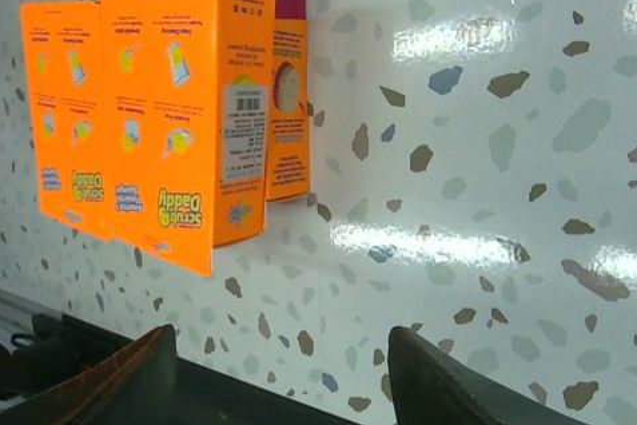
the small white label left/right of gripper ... Left
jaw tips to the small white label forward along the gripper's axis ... 16.3 cm
